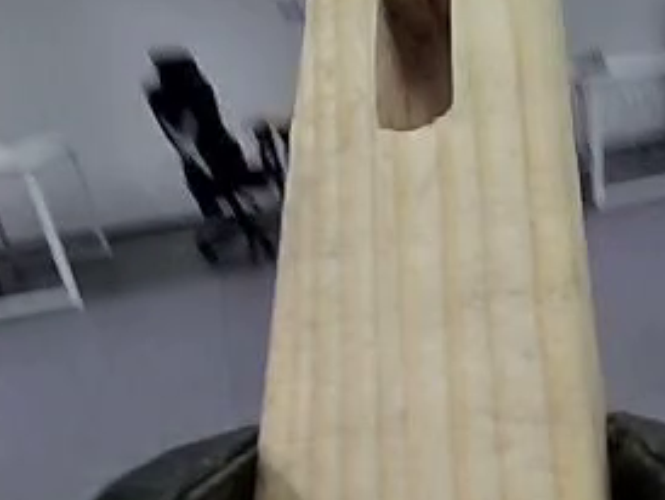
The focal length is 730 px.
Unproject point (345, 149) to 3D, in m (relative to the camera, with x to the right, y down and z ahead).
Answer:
(0.002, -0.014, 0.106)

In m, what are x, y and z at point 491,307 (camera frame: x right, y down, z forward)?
(0.018, 0.007, 0.084)

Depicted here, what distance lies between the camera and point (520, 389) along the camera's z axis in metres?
0.08

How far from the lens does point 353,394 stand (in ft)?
0.28

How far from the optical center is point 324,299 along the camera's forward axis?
3.81 inches

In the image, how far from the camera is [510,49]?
0.10 meters

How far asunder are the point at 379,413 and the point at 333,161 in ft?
0.13

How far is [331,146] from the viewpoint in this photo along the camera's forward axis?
0.11m

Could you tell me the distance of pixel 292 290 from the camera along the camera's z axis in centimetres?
10.1

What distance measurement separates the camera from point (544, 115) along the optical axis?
0.316 feet

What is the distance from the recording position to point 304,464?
8.4cm

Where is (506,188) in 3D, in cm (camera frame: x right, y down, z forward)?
(2.2, -0.8, 9.2)

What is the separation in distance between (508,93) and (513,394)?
43mm

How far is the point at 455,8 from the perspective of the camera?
4.31 inches
